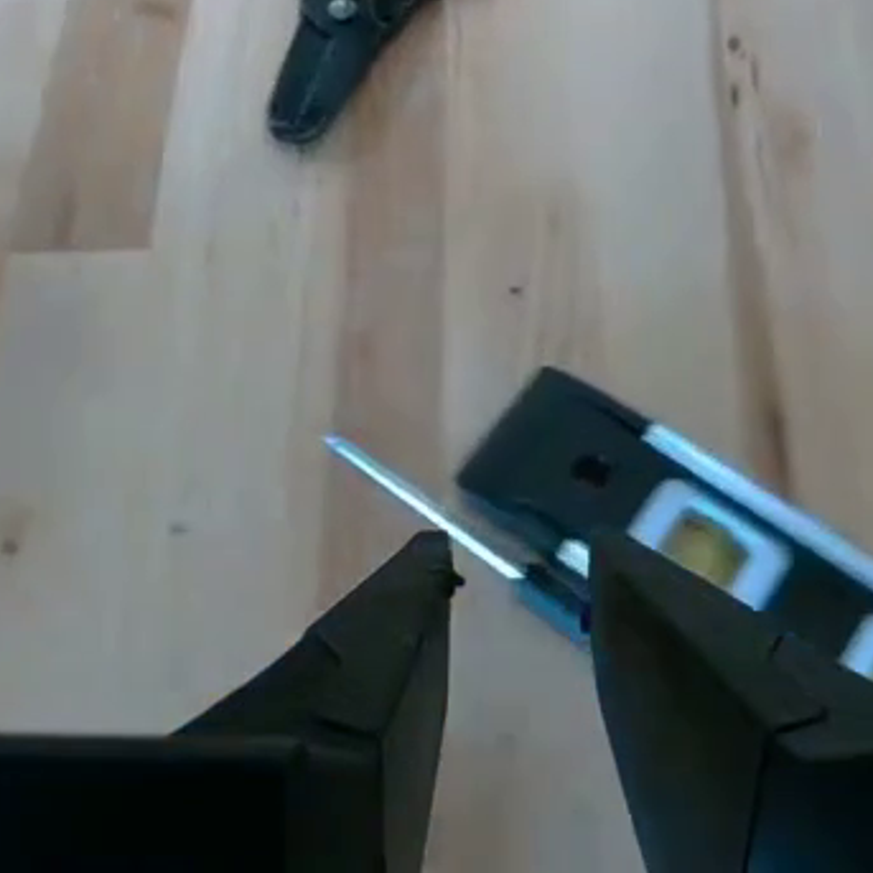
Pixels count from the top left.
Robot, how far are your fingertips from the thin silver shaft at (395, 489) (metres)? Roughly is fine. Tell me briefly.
0.10 m.
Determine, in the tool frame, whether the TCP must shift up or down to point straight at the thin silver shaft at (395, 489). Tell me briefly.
Move the gripper down.
